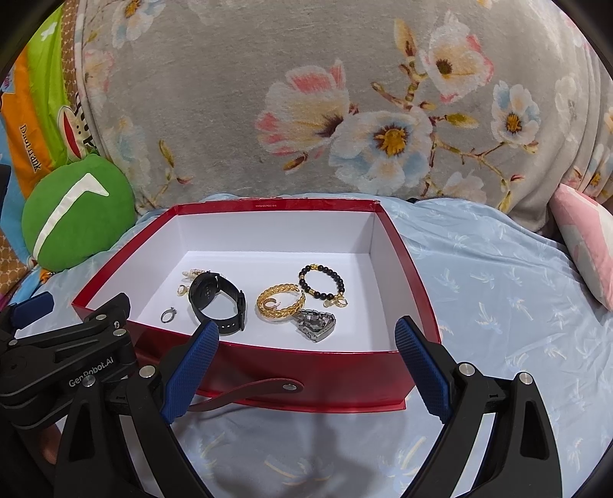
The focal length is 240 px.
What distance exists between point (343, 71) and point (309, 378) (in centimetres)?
44.1

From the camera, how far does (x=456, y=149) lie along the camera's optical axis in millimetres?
391

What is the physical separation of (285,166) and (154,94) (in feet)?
1.106

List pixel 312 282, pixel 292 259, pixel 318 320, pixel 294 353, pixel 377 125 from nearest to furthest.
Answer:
pixel 294 353 < pixel 318 320 < pixel 312 282 < pixel 292 259 < pixel 377 125

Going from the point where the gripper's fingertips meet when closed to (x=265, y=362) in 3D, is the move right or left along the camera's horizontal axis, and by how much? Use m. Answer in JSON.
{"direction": "left", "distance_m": 0.027}

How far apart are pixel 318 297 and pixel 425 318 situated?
154 mm

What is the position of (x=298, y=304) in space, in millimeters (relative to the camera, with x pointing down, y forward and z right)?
(51, 255, -10)

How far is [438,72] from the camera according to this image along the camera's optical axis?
0.943ft

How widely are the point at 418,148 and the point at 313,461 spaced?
20.43 inches

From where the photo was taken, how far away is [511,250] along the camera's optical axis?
0.355 m

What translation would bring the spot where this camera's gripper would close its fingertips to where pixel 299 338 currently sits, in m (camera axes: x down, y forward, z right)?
(0.048, 0.111, -0.010)

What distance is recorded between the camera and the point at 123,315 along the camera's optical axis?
113mm

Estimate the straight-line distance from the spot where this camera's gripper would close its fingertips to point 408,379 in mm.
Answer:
86

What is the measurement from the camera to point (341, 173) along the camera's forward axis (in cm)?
46.8

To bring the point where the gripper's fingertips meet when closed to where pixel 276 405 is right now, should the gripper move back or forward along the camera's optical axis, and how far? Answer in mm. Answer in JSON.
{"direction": "forward", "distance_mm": 45}

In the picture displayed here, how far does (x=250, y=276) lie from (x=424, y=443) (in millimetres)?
294

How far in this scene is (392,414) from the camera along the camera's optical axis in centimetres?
16.3

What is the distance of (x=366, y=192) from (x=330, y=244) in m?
0.202

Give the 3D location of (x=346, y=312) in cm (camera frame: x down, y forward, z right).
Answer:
(6.4, 26.9, 4.5)

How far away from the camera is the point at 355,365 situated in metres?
0.129

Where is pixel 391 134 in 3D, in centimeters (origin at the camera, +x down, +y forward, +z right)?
(-23.5, 39.1, 16.0)

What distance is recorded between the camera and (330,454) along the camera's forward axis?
0.448 ft

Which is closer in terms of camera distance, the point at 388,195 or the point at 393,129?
the point at 393,129

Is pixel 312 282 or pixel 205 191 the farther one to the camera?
pixel 205 191

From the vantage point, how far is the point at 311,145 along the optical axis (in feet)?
1.396

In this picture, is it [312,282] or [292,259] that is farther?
[292,259]

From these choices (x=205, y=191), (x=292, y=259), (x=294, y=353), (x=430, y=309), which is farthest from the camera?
(x=205, y=191)
